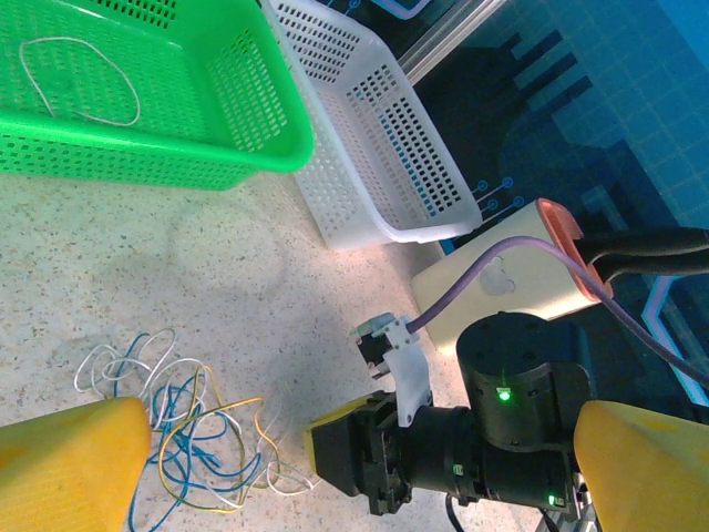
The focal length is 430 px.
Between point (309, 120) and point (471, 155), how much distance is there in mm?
400

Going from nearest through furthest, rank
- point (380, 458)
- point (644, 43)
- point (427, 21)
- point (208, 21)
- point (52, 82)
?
point (380, 458)
point (52, 82)
point (208, 21)
point (644, 43)
point (427, 21)

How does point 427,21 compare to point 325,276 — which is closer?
point 325,276

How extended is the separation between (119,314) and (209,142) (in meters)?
0.218

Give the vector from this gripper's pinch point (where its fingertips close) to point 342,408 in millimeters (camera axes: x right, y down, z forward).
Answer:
(-11, 82, 259)

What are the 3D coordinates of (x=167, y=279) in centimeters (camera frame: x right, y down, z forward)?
(-15.5, 1.2, 35.6)

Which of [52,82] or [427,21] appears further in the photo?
[427,21]

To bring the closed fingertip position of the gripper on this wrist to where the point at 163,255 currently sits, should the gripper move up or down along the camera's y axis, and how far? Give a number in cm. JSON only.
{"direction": "up", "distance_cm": 4.3}

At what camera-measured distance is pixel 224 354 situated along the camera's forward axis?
0.361 m

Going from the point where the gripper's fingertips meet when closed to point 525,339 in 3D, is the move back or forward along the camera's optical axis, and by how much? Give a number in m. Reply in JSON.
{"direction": "forward", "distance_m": 0.148}

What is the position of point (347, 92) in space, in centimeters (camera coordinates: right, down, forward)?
(-1.2, -28.0, 69.8)

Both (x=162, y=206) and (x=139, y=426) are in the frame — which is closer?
(x=139, y=426)

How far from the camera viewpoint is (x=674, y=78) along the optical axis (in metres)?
0.558

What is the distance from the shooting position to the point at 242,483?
1.046 ft

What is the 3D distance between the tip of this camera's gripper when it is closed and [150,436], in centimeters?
4.8

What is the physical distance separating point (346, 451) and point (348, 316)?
19.5 cm

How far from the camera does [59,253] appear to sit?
307 mm

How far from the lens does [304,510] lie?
13.62 inches

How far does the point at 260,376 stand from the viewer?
0.375 meters

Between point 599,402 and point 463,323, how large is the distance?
47.1cm

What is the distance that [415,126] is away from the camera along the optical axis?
0.652 m

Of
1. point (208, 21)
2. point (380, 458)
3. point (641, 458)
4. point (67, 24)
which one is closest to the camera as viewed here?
point (641, 458)

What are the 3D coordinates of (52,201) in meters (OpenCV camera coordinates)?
(-0.227, -0.048, 0.321)

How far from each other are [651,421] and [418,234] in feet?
1.262

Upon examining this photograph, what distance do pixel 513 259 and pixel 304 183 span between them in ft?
0.856

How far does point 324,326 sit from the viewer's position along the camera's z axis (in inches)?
17.91

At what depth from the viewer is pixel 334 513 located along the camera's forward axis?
36.2 cm
